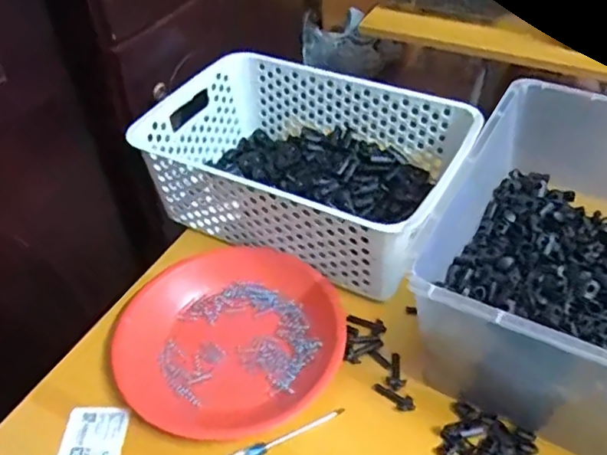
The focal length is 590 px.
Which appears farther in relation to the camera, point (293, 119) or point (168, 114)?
point (293, 119)

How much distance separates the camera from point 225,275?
0.572 m

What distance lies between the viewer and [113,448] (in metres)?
0.465

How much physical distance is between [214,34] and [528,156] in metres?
0.521

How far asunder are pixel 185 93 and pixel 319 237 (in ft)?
0.770

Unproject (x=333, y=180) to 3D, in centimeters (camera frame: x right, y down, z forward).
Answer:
(3.2, -5.1, 63.4)

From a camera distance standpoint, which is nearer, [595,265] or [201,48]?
[595,265]

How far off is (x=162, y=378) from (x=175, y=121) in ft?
0.917

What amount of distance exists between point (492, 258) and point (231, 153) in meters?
0.347

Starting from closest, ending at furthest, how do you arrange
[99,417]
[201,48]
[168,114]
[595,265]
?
[99,417] < [595,265] < [168,114] < [201,48]

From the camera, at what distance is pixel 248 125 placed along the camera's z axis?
0.737 m

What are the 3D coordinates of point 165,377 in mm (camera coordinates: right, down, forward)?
(-117, 127, 500)

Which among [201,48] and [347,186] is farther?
[201,48]

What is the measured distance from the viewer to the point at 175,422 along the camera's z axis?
473 mm

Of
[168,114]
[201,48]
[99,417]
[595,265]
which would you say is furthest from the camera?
[201,48]

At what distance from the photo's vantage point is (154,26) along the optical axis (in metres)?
0.618

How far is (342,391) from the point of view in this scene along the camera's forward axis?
0.489 meters

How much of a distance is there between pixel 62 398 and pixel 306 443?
0.691 ft

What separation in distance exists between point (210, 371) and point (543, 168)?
642mm

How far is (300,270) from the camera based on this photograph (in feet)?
1.876

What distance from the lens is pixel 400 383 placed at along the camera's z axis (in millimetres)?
492

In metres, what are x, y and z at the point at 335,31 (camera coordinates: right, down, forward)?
(0.094, -0.579, 1.747)

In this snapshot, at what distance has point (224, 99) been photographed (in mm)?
701
